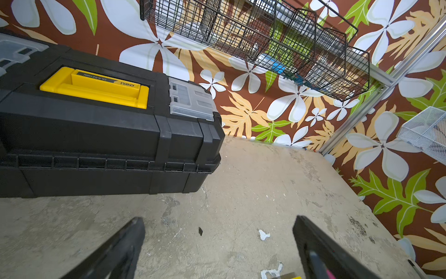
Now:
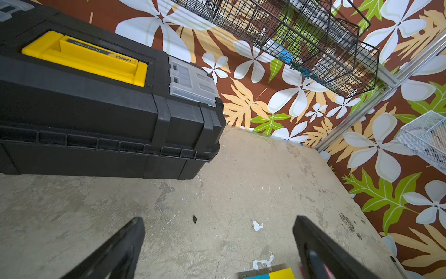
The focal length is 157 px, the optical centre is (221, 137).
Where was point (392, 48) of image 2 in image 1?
[384, 49]
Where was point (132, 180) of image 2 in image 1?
[139, 196]
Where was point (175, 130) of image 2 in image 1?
[177, 146]
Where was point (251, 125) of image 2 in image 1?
[252, 134]
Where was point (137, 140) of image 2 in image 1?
[142, 157]
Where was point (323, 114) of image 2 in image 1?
[323, 117]
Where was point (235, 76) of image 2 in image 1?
[233, 88]
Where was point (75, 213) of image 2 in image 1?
[87, 231]
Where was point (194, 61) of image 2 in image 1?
[192, 79]
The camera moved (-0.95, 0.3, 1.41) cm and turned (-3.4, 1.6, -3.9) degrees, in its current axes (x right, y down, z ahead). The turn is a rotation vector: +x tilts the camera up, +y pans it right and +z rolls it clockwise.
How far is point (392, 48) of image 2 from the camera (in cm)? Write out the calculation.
Same point in image 1: (384, 49)
Lens distortion: small, but non-square pixels can throw off triangulation
Estimated depth ≈ 54.6 cm
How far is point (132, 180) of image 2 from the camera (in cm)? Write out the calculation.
Same point in image 1: (139, 196)
Lens distortion: small
With the camera's turn undone = (139, 196) rotated by (3.4, -1.6, 3.9) degrees = (131, 181)
Parallax in x = 131 − 132 = -1 px, too small to triangulate
Estimated depth ≈ 30.6 cm
